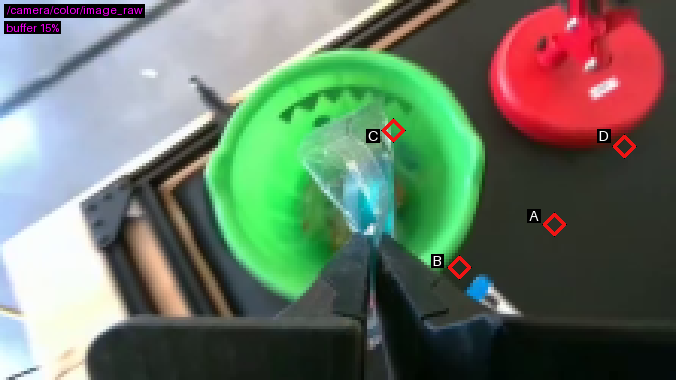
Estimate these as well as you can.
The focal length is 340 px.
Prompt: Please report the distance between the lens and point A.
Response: approx. 0.32 metres

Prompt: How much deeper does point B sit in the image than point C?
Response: approx. 0.04 metres

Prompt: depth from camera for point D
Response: approx. 0.32 metres

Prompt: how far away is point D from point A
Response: approx. 0.11 metres

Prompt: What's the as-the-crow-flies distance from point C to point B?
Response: approx. 0.14 metres

